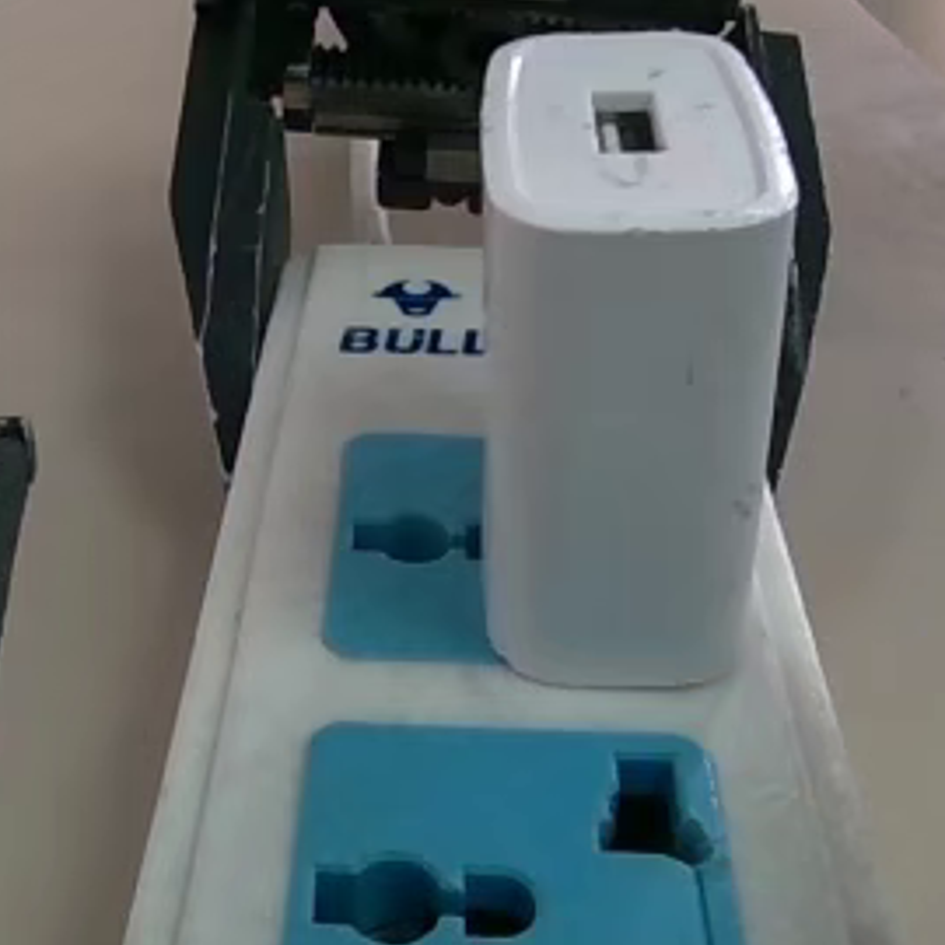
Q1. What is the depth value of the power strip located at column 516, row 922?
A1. 11.3 centimeters

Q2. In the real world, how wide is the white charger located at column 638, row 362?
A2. 2.4 centimeters

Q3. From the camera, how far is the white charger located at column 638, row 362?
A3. 11.2 centimeters

